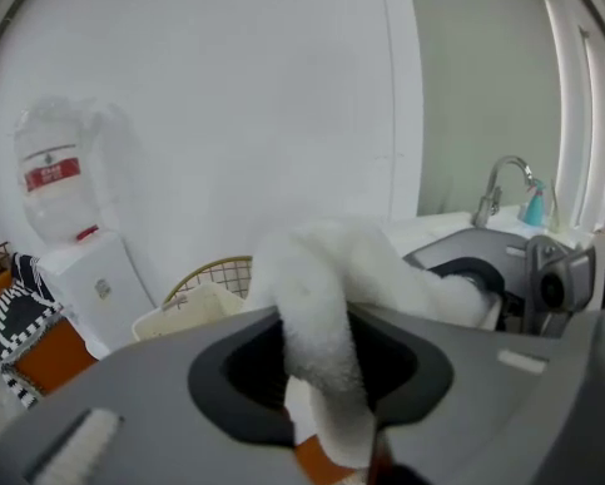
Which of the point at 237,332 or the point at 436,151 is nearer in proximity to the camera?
the point at 237,332

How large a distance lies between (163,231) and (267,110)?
0.507m

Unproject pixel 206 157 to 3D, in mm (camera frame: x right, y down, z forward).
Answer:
(-269, -226, 452)

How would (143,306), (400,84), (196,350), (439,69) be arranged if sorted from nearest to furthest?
(196,350), (400,84), (439,69), (143,306)

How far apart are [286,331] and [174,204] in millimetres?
596

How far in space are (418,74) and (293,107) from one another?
370 millimetres

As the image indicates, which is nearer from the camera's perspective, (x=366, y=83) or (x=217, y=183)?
(x=366, y=83)

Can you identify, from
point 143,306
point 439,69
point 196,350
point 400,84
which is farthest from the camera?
point 143,306

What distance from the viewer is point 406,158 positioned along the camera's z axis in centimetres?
45.3

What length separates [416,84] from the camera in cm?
35.3

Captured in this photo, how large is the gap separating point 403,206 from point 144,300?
1.038m

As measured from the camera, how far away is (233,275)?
600mm

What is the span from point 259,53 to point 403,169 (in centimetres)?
50.6

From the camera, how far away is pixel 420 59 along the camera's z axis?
315 mm

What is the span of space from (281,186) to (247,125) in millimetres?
183

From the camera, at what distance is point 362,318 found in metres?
0.085

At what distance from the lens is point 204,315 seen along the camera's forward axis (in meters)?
0.508

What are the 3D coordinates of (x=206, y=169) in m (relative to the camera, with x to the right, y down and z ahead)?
(-0.272, -0.196, 0.469)

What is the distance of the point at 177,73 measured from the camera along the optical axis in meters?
0.337

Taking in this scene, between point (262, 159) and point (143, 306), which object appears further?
point (143, 306)

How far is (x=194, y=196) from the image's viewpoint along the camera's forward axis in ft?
1.652

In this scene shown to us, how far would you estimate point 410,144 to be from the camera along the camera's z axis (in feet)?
1.425

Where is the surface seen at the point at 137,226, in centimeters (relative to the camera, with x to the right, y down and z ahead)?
(-58.5, -3.7, 55.0)
